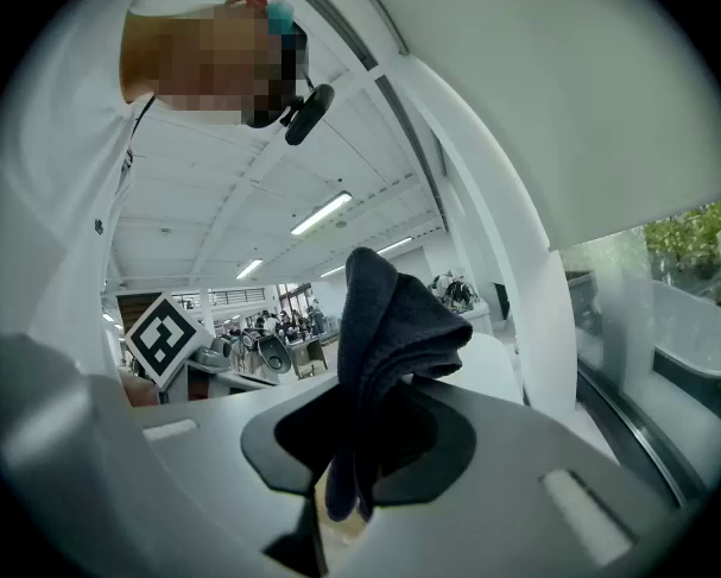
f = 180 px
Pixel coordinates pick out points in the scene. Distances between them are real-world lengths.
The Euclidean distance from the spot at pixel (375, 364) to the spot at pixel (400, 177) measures 3.16 meters.
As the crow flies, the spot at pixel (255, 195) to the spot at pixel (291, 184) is 0.52 meters.
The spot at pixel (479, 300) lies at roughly 1.82 meters from the camera.
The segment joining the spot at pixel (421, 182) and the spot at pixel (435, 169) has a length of 0.48 meters.
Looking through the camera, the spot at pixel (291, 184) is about 2.15 meters away.
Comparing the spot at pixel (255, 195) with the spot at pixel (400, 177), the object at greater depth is the spot at pixel (400, 177).
